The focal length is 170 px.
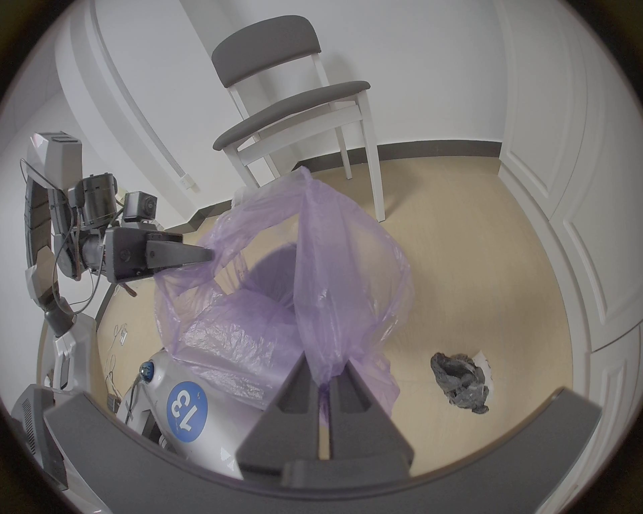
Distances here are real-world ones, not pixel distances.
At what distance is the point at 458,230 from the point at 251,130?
25.22 inches

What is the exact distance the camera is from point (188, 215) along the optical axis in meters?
1.068

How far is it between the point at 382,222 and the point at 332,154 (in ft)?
1.830

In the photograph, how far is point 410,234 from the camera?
52.1 centimetres

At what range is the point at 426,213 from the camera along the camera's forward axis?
547 mm

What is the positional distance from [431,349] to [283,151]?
1.015 metres

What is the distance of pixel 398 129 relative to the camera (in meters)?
0.696

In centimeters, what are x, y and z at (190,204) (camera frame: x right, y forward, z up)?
(-97.2, 106.8, 39.2)

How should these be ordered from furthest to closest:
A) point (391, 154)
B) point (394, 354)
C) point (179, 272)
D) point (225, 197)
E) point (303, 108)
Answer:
point (225, 197), point (391, 154), point (394, 354), point (303, 108), point (179, 272)

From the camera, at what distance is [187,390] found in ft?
0.575

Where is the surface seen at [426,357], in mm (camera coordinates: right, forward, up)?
(234, 317, -221)

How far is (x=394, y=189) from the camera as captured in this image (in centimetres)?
67.5

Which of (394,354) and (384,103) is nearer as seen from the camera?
(394,354)

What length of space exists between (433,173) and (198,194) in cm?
140.8

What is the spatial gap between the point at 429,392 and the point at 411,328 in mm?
150

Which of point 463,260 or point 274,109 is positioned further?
point 463,260

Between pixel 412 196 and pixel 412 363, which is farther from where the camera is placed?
pixel 412 196

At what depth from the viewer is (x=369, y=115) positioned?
334 millimetres

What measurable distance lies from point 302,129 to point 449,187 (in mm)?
617

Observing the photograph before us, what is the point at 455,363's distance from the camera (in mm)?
192

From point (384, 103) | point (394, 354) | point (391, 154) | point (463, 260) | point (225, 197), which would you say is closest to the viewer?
point (394, 354)

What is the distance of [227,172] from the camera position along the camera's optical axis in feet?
2.668

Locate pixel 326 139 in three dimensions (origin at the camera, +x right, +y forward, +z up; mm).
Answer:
(29, 821, 636)
